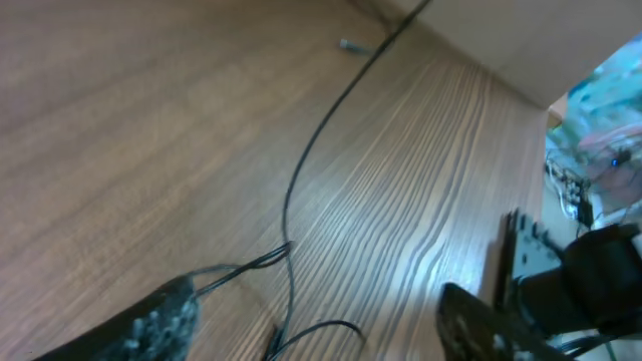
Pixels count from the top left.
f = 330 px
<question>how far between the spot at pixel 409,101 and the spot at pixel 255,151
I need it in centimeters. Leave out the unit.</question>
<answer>29.7</answer>
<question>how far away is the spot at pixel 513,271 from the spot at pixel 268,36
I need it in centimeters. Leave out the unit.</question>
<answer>47.0</answer>
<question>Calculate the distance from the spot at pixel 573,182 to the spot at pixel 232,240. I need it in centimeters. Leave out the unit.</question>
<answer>247.1</answer>
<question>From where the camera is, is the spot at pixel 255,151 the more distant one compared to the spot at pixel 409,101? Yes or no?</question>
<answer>no</answer>
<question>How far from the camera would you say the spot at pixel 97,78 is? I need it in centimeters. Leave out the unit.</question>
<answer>35.4</answer>
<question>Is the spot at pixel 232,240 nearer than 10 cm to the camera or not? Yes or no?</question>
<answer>no</answer>
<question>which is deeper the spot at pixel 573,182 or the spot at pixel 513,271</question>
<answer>spot at pixel 573,182</answer>
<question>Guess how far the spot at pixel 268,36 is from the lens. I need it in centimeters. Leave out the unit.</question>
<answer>50.3</answer>
